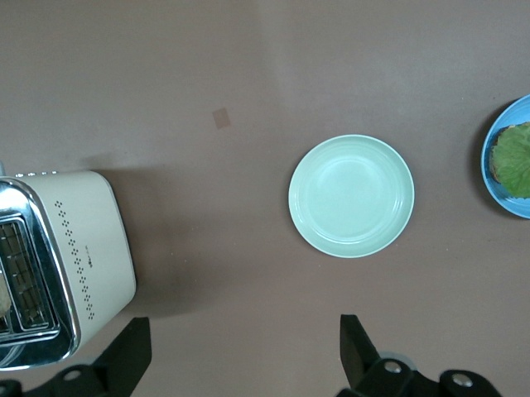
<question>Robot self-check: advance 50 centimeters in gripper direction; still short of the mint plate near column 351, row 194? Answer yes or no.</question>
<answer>No.</answer>
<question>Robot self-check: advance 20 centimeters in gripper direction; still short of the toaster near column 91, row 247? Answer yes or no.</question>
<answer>Yes.</answer>
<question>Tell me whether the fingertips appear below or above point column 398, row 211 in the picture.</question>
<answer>Below.</answer>
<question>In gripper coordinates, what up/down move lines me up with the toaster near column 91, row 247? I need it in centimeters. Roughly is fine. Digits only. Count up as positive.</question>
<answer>-3</answer>
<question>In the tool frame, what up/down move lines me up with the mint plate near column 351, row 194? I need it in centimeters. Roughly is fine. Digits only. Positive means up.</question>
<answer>4</answer>
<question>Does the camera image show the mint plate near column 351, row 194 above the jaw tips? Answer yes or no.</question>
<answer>Yes.</answer>
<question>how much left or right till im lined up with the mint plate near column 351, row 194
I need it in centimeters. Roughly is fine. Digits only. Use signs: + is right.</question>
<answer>15</answer>
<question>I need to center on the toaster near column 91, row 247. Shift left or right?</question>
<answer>left</answer>
